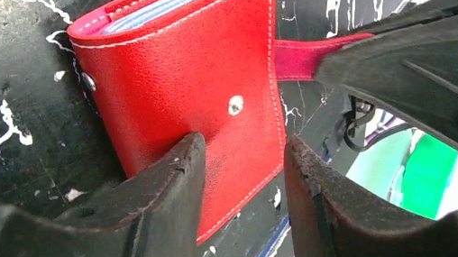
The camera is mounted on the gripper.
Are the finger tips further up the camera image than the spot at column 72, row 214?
Yes.

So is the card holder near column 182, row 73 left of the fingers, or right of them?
The card holder near column 182, row 73? left.

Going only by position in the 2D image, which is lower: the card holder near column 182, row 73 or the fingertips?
The fingertips are lower in the 2D image.

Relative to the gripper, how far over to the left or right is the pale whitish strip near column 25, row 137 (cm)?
That's 6.3 cm to the left.

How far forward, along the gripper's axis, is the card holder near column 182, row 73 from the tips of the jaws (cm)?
About 0.8 cm along the axis.

